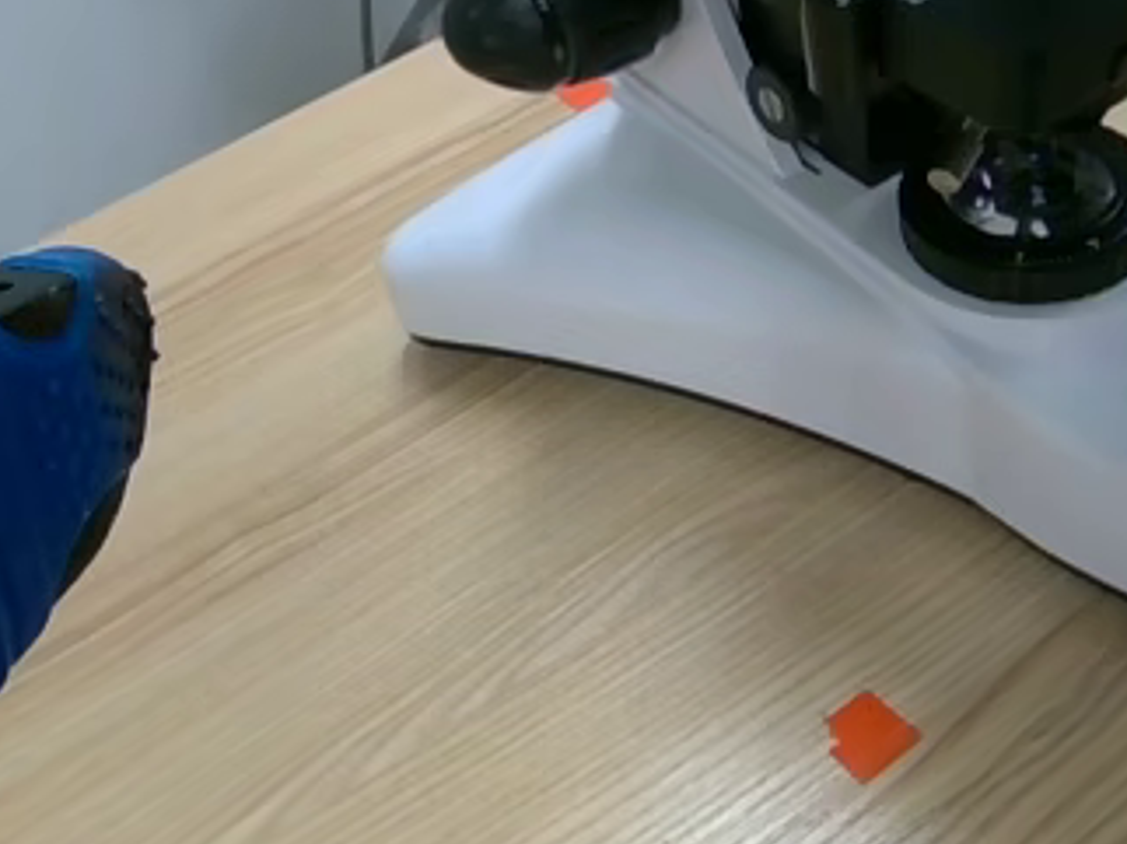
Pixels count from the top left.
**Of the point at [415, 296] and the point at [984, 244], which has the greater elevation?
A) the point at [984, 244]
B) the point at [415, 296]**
A

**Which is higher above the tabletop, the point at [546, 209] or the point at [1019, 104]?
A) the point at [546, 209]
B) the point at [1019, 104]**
B

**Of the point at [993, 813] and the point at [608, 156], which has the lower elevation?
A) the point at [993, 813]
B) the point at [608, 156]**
A

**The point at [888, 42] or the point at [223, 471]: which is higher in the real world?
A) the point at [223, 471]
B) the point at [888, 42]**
B

